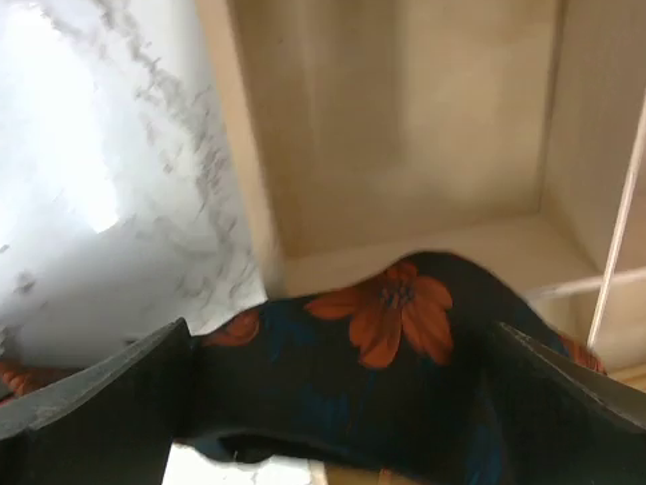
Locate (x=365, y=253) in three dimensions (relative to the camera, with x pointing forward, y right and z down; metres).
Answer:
(0.203, 0.016, 0.004)

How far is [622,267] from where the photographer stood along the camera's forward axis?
17.5 cm

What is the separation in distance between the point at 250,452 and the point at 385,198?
0.102 m

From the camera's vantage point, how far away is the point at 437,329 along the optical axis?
0.467ft

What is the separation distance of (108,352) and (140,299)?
31 millimetres

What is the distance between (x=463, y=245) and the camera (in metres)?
0.198

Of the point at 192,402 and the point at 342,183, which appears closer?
the point at 192,402

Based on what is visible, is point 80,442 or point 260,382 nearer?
point 80,442

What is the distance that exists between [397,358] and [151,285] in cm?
11.3

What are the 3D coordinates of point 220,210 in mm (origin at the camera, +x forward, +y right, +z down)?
(194, -37, -12)

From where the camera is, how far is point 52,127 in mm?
169

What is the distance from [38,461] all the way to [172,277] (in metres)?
0.132

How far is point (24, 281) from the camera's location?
19.7 centimetres

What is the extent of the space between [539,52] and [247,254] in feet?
0.419

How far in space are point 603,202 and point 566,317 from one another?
0.053 meters

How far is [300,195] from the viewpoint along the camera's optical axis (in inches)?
7.50

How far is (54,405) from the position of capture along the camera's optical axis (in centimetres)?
9.0

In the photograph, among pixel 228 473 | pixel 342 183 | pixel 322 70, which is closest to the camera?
pixel 322 70

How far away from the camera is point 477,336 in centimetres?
14.6

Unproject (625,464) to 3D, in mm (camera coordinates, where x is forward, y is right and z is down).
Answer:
(74, 45, 33)

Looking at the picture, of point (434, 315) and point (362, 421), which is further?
point (434, 315)

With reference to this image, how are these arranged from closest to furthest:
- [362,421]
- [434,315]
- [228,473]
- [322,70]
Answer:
[362,421] < [434,315] < [322,70] < [228,473]

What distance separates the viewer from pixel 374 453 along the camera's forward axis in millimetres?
121
